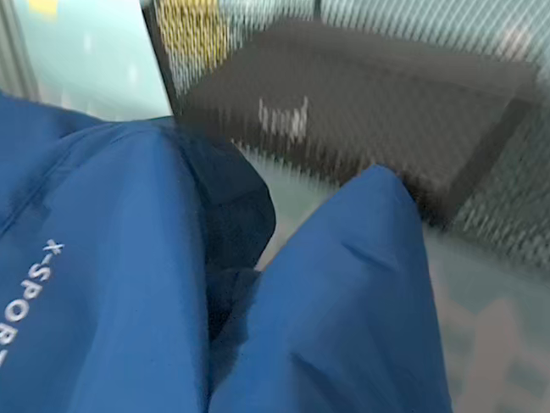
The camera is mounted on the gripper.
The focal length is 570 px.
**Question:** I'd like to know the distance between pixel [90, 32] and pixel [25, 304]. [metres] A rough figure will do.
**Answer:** 0.52 m

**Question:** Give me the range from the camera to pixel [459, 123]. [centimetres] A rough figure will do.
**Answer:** 27 cm

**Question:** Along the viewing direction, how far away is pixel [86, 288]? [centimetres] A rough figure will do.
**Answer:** 21 cm

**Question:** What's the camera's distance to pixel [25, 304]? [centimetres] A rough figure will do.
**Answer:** 21 cm

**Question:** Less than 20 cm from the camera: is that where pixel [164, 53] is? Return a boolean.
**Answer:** false

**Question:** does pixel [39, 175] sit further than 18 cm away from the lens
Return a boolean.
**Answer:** true

